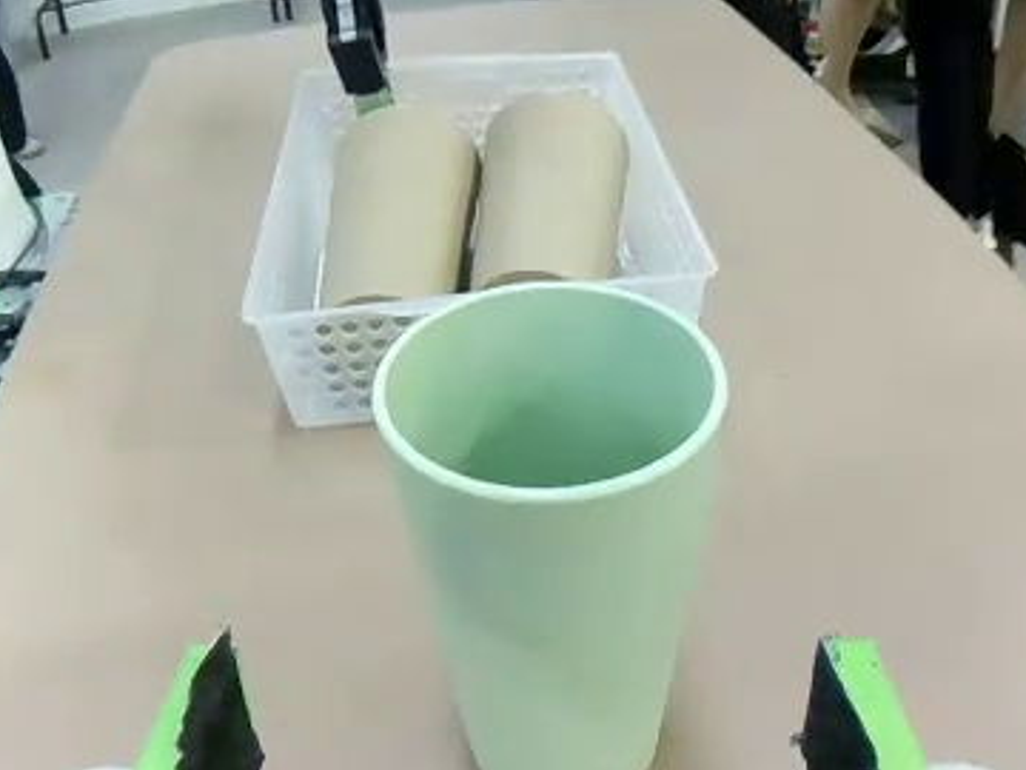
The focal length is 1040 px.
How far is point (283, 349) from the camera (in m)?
0.449
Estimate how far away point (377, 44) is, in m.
0.602
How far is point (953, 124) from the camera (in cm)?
200.6
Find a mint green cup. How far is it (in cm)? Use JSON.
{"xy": [551, 414], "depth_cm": 30.4}
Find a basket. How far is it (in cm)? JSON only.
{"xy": [329, 352], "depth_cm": 45.2}
